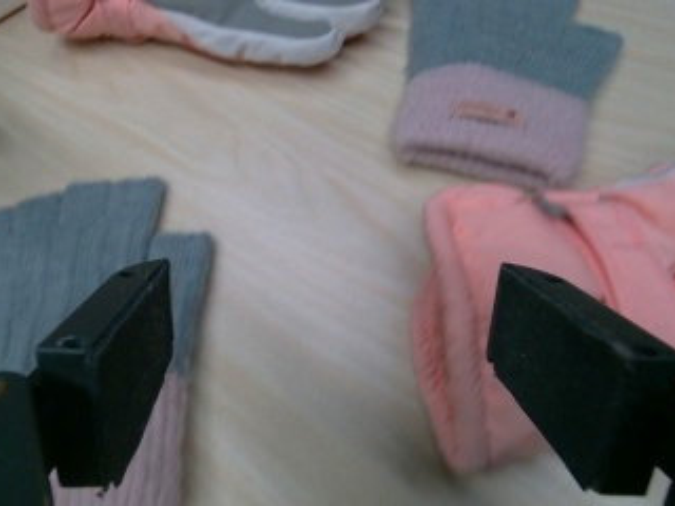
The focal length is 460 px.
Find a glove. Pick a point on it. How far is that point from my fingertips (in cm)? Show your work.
Where the fingertips would meet: pixel (322, 279), depth: about 11.2 cm
Glove: pixel (509, 66), depth: about 23.8 cm
Forward = object depth - fingertip depth = 23.8 - 11.2 = 12.6 cm
Right of the fingertips: about 10.8 cm
Down from the fingertips: about -10.4 cm
Straight-line distance = sqrt(forward^2 + right^2 + down^2) = sqrt(12.6^2 + 10.8^2 + (-10.4)^2) = 19.6 cm
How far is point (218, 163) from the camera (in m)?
0.23
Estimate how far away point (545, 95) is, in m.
0.23
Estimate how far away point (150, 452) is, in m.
0.16
